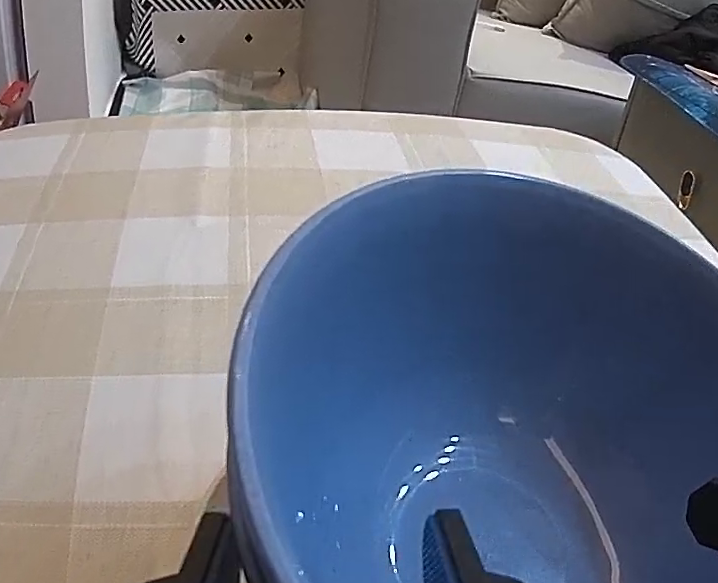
Need depth of pixel (147, 396) from the camera.
About 29.5 centimetres from the camera.

Need depth of pixel (258, 446) from the camera.
About 10.0 centimetres from the camera.

Need depth of pixel (321, 262) from the camera.
About 14.7 centimetres from the camera.

Need depth of pixel (613, 63) from the camera.
About 132.9 centimetres from the camera.

Need depth of pixel (219, 468) from the camera.
About 26.8 centimetres from the camera.

Need depth of pixel (87, 227) from the camera.
About 40.2 centimetres from the camera.

How far apart are pixel (613, 63) and pixel (147, 396) in real space, point to point?
Looks like 140.5 centimetres.

